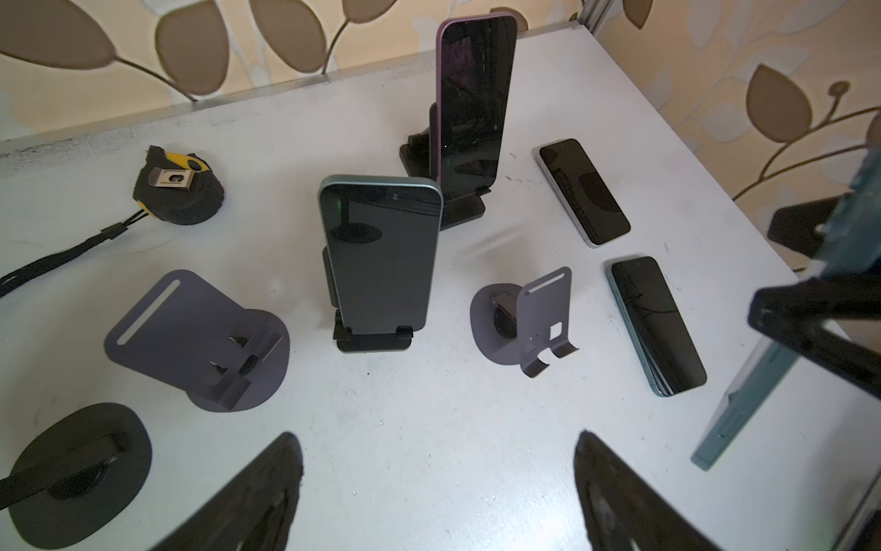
<question>What size is the grey round-based phone stand @ x=215, y=349 along its longest edge?</question>
<answer>12.7 cm</answer>
<question>Tell me how far into the scene the tape measure @ x=179, y=190 sits, measured from the camera.</question>
<answer>28.4 cm</answer>
<question>Find the real distance, not the image one, between the tape measure @ x=179, y=190 and the purple phone @ x=475, y=41.</question>
<answer>29.0 cm</answer>
